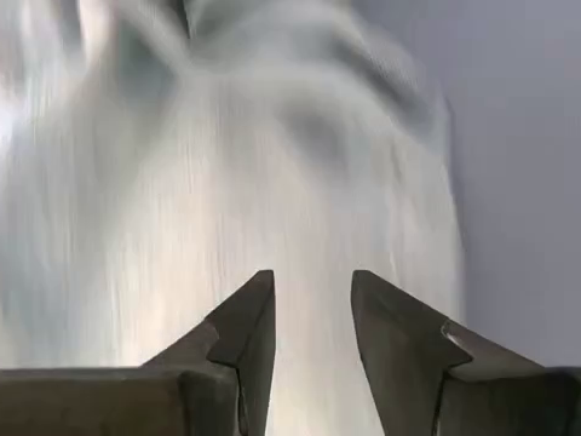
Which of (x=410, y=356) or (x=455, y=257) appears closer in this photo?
(x=410, y=356)

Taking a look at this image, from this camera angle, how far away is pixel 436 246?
144mm

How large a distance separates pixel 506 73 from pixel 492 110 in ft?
0.043

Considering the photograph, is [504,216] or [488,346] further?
[504,216]

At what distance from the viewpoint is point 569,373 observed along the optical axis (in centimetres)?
3.7

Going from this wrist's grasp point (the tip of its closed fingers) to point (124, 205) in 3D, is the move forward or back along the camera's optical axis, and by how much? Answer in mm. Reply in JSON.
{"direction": "forward", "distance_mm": 87}

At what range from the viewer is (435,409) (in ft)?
0.203

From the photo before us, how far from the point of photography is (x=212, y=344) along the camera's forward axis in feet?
0.213

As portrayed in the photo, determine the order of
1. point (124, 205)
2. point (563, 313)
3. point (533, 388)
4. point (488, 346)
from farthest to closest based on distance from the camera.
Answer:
point (124, 205) > point (563, 313) > point (488, 346) > point (533, 388)

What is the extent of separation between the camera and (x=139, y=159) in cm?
19.5

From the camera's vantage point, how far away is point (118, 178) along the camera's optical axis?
0.198 meters

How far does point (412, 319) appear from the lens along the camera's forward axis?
76 millimetres

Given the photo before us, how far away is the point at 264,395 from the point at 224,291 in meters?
0.099

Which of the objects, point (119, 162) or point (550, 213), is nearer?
point (550, 213)

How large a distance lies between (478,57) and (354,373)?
126mm

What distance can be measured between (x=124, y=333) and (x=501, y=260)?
0.171 meters

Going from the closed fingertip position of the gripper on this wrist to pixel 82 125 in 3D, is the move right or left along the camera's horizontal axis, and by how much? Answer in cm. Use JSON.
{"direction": "left", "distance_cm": 11.5}

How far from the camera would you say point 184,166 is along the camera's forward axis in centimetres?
18.9

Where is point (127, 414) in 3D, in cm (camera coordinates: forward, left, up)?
(3.5, 1.5, -1.8)

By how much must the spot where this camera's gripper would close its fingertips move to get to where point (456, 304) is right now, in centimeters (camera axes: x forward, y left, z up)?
(2.6, -5.1, -1.0)

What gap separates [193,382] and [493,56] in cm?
14.1

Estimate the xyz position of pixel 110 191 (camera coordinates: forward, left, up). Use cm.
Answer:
(19.8, 9.3, 1.3)

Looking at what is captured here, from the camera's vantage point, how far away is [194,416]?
0.038m

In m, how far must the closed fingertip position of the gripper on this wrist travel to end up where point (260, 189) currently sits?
0.078

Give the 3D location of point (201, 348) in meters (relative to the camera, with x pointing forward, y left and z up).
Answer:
(0.064, 0.015, -0.021)

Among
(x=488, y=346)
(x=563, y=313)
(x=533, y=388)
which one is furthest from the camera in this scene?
(x=563, y=313)

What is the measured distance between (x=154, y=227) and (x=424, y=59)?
14.0 cm
